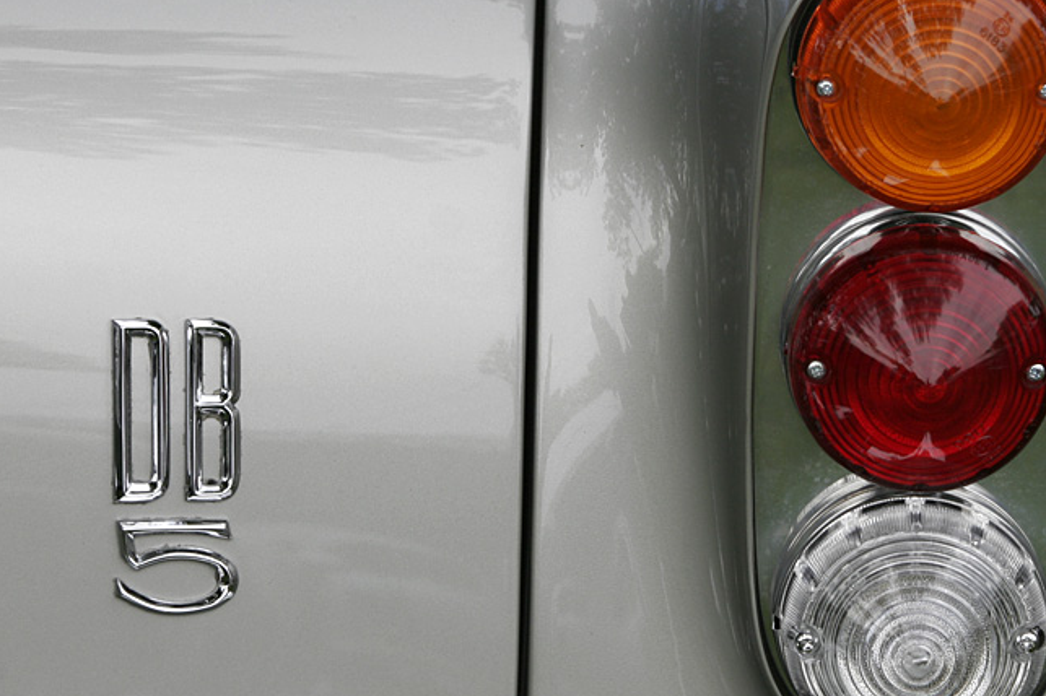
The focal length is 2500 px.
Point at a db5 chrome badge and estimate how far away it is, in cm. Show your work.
Location: (196, 449)
Endpoints: (173, 615), (186, 322)
Size in the image = √((186 - 173)² + (615 - 322)²) = 293 px
Actual size ≈ 7.5 cm
Distance = focal length · actual size / size in the image = 2500 · 7.5 / 293 = 64.0 cm
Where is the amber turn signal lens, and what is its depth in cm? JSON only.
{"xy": [934, 73], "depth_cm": 63.7}
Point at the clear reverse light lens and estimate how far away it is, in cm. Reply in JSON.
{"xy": [911, 620], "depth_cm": 65.4}
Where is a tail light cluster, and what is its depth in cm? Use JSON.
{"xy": [916, 352], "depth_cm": 64.7}
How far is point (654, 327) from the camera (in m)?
0.657
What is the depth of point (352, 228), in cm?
64.7
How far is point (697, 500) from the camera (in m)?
0.662
